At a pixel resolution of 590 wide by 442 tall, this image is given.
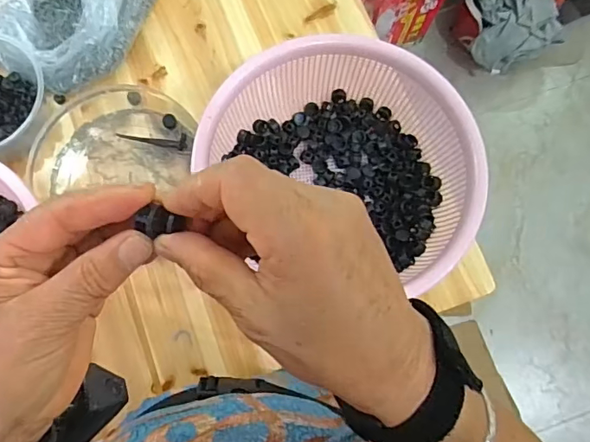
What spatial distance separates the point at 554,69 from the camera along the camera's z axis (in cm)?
153.8

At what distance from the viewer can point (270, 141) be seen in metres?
0.578

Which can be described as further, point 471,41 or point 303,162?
point 471,41

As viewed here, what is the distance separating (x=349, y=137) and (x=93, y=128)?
1.020ft

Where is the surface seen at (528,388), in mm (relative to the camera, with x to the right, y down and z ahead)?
(588, 428, 1367)

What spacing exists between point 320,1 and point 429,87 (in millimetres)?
220

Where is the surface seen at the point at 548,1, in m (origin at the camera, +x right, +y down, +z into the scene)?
(0.656, -0.581, 1.392)

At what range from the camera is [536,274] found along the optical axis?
139.0cm

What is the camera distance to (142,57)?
0.626 m

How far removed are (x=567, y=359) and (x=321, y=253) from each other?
4.627 ft

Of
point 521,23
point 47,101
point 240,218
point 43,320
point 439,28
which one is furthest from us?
point 439,28

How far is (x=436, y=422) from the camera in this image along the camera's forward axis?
0.218m

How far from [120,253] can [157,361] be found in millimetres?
365

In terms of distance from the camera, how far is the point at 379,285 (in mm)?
196

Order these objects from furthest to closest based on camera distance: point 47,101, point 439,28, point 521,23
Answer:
point 439,28 > point 521,23 > point 47,101

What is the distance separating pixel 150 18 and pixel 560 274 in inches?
48.25

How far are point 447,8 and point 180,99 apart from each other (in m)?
1.085

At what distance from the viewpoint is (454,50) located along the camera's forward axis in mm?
1510

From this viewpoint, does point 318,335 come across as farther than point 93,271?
No

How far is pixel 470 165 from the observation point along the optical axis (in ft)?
1.678

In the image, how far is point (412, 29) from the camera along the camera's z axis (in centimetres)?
143.9

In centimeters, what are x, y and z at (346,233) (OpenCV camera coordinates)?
(1.8, 0.4, 18.6)

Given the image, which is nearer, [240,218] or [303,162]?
[240,218]
